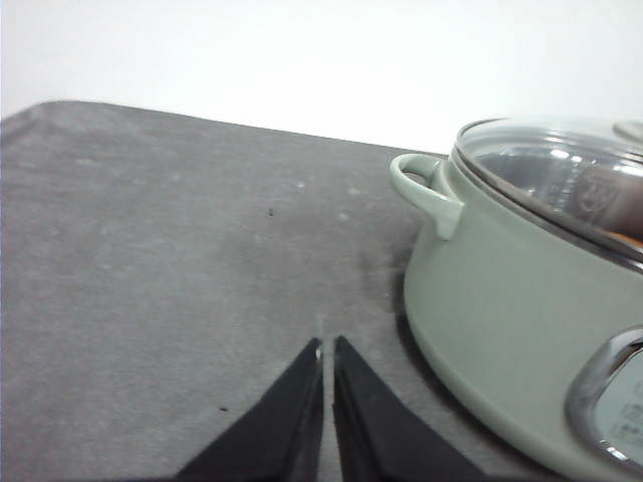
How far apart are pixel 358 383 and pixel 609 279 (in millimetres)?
151

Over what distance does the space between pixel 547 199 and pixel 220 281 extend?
27.2 cm

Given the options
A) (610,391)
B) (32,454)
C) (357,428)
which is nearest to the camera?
(357,428)

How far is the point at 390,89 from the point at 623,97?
1.232ft

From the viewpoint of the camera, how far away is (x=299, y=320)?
1.093 ft

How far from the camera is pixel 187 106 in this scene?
705 mm

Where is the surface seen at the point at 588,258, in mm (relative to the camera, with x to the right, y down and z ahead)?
(107, 8, 194)

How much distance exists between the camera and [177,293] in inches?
13.27

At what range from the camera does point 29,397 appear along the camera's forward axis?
243mm

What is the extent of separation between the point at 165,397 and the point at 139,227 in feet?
0.641

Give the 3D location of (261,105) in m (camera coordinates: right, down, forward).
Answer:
(-0.113, -0.209, 0.711)

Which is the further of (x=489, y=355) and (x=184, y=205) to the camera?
(x=184, y=205)

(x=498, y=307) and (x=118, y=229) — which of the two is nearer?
(x=498, y=307)

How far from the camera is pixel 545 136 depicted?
365 millimetres

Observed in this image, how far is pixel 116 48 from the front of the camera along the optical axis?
658mm

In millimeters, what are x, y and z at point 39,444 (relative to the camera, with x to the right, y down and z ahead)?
(-143, 99, 221)

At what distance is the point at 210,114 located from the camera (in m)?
0.713

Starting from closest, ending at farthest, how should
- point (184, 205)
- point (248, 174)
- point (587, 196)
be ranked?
point (587, 196), point (184, 205), point (248, 174)

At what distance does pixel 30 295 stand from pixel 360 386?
0.307 meters

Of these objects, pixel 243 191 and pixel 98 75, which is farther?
pixel 98 75

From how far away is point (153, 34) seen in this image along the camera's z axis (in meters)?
0.652

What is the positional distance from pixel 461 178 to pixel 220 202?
0.287m

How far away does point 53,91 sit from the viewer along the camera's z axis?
26.76 inches
